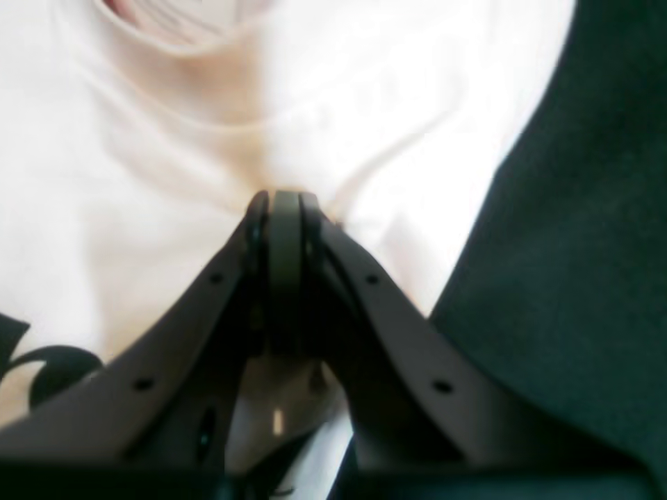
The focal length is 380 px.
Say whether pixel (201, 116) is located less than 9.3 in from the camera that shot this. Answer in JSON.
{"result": true}
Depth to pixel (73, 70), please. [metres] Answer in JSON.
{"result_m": 0.122}
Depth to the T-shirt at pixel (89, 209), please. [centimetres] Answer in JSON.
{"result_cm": 12.4}
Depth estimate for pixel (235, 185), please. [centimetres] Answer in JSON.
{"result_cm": 12.4}
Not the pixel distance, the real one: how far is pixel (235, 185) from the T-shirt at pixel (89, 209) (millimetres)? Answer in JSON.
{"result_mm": 53}
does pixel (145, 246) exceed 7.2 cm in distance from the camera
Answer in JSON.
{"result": true}
